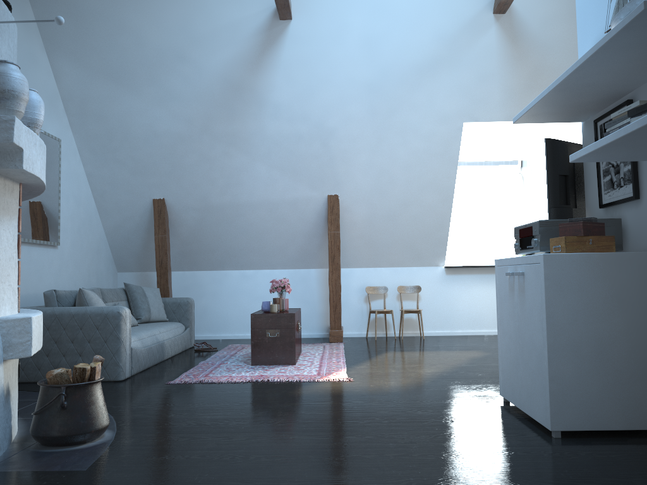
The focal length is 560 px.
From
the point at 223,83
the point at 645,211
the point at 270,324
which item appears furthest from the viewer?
the point at 223,83

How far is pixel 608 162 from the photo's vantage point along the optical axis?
338 centimetres

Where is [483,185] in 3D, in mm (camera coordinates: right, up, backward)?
(3916, 1388, -13753)

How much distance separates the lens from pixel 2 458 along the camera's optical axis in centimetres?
265

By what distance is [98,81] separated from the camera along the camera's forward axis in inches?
244

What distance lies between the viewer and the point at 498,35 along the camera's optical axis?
5879 mm

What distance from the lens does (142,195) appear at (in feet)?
23.3

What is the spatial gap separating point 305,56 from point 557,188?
3.33 m

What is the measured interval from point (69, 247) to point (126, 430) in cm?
395

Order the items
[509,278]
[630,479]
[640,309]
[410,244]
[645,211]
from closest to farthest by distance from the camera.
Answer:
[630,479] → [640,309] → [645,211] → [509,278] → [410,244]

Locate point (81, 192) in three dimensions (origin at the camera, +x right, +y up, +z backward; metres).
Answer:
(-2.93, 0.61, -6.80)

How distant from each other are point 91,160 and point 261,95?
2.27 metres

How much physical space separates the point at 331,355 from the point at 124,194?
3381 millimetres

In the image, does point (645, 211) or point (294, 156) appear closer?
point (645, 211)

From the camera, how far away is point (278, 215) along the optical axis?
7270 millimetres

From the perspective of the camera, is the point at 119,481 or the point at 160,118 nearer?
the point at 119,481

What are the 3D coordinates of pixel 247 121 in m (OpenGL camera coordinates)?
(-0.88, 1.40, -6.48)

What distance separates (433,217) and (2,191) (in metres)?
5.38

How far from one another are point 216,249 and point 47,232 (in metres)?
2.25

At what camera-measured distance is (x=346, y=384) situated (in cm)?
429

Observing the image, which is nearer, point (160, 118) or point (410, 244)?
point (160, 118)

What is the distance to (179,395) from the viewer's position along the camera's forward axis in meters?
4.02

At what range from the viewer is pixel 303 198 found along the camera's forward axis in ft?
23.3
